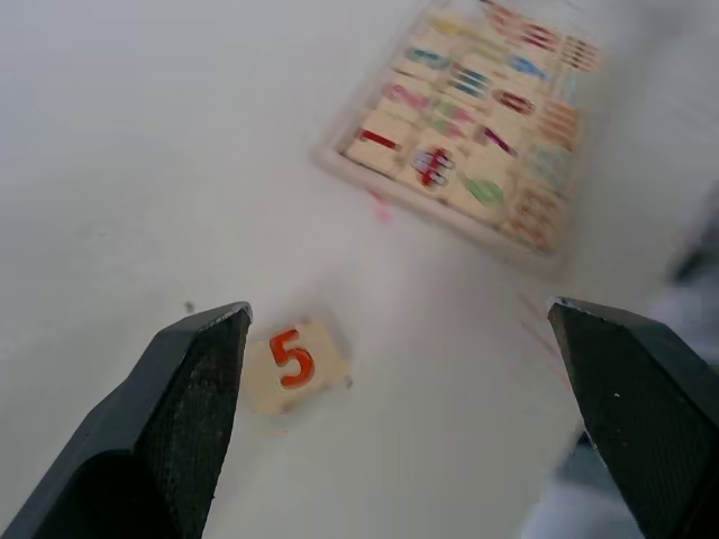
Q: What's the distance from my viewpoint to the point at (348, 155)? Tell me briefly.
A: The depth is 0.219 meters.
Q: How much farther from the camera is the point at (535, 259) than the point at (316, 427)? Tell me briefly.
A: Approximately 0.049 meters.
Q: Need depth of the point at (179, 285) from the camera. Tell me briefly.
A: That's 0.174 meters.
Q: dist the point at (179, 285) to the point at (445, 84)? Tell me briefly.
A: About 0.183 meters, straight-line.
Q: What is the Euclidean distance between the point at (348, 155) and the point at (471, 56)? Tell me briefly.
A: Roughly 0.116 meters.
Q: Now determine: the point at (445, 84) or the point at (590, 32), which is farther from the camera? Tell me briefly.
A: That's the point at (590, 32).
